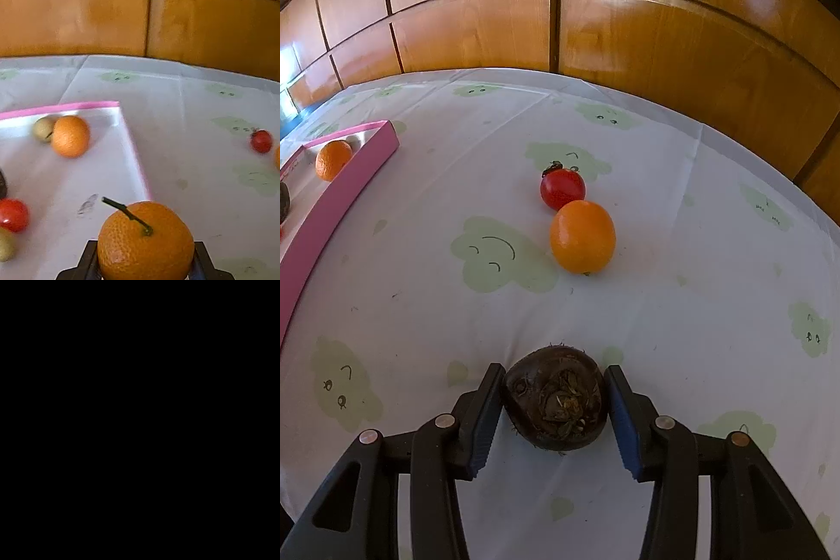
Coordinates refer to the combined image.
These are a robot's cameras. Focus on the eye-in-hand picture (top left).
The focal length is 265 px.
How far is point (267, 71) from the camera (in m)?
0.470
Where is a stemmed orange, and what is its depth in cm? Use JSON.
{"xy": [145, 249], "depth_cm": 9.5}
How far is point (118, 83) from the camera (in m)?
0.367
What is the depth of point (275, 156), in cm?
29.2
